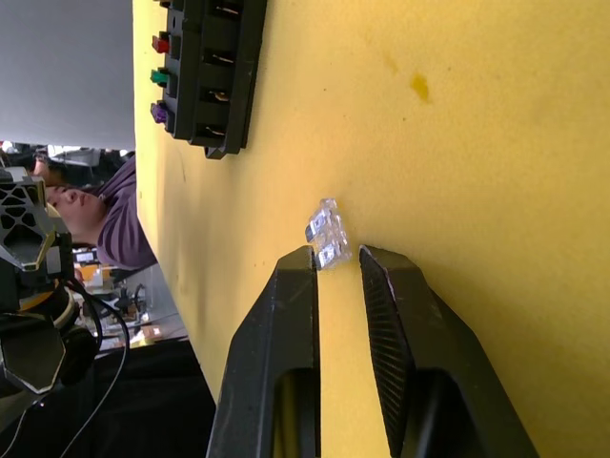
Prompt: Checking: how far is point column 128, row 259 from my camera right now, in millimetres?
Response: 1074mm

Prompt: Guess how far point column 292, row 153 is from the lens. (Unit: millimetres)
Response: 129mm

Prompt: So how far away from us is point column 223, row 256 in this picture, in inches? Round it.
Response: 8in

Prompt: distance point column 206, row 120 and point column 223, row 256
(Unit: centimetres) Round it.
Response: 8cm

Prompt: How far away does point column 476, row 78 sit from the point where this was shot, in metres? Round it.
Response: 0.07m

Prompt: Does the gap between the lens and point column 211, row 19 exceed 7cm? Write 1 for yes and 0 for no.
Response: 1

